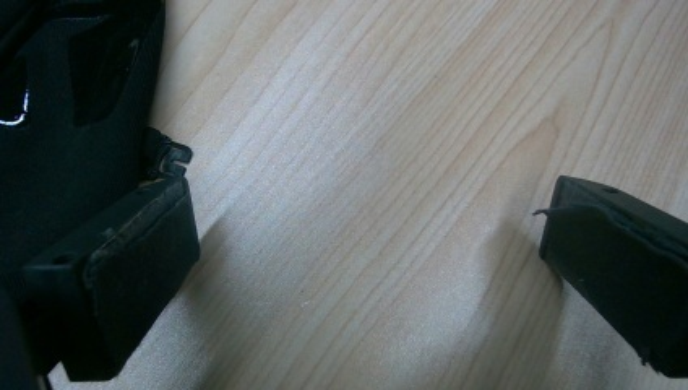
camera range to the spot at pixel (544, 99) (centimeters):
11.6
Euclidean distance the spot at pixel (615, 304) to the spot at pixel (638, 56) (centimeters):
10.4
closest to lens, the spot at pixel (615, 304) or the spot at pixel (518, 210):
spot at pixel (615, 304)
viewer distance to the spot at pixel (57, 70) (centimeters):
10.0
